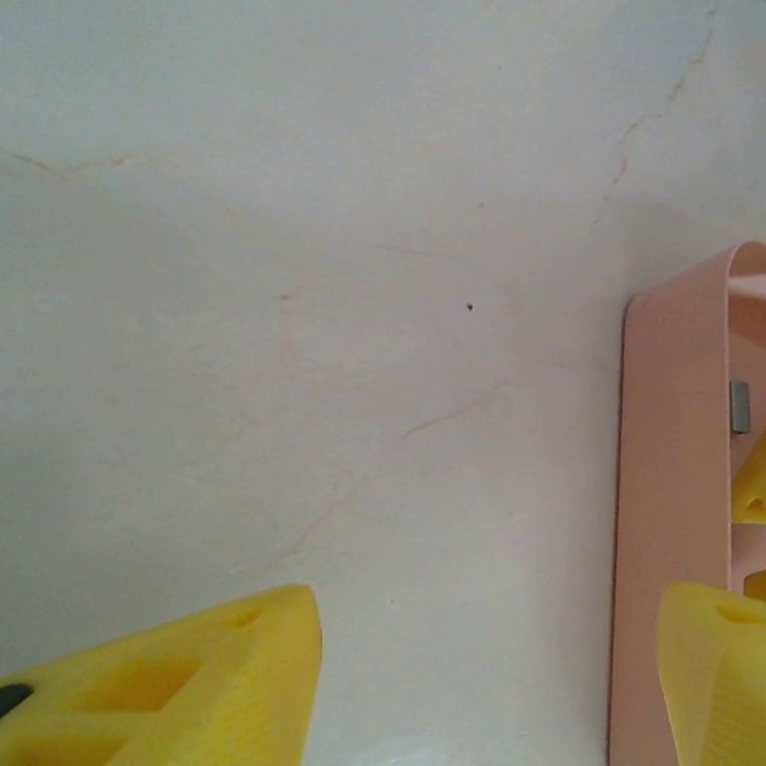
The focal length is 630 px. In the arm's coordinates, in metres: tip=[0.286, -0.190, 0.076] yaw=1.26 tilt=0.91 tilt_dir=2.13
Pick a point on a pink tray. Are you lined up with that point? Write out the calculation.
Pink tray: pixel (752, 318)
Going straight down, the gripper lands at: (316, 582)
Error right in the picture ≈ 0.171 m
Error up in the picture ≈ 0.089 m
Picture right, in the arm's axes = (cos(yaw), sin(yaw)) = (cos(1.26), sin(1.26)) = (0.306, 0.952)
Picture up, in the arm's axes = (-sin(yaw), cos(yaw)) = (-0.952, 0.306)
Move = error right · picture right + error up · picture up = 0.171 · (0.306, 0.952) + 0.089 · (-0.952, 0.306) = (-0.032, 0.190) m
Target = tip + move = (0.286, -0.190) + (-0.032, 0.190) = (0.254, 0.000) m
Length of the move = √((-0.032)² + 0.190²) = 0.193 m
Lined up (within 0.02 m)? 0.193 ≥ 0.02, so no
